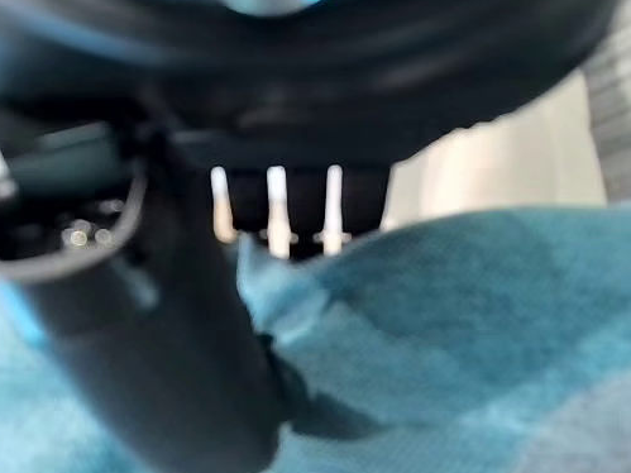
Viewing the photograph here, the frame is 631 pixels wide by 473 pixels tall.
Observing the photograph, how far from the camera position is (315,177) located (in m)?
0.11

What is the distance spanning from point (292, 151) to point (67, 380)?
5.8 cm

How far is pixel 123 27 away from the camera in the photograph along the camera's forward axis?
4.5cm

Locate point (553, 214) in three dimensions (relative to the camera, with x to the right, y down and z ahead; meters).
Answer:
(0.065, -0.006, 0.110)

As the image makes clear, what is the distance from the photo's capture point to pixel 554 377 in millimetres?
103

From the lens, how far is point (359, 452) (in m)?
0.11

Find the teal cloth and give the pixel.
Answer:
[462,344]

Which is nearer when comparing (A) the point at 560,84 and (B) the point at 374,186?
(A) the point at 560,84

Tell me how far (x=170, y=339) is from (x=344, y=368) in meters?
0.06

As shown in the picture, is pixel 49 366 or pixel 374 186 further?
pixel 374 186

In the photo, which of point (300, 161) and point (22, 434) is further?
point (22, 434)

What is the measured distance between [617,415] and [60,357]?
0.414 feet

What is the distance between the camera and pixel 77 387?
0.222 feet

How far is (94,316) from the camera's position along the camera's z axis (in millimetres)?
60

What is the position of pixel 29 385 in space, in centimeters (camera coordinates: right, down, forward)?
(-10.1, 5.3, 13.0)

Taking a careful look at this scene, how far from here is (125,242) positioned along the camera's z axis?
0.06 meters

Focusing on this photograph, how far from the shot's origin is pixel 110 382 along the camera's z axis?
68mm

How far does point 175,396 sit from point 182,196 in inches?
1.54
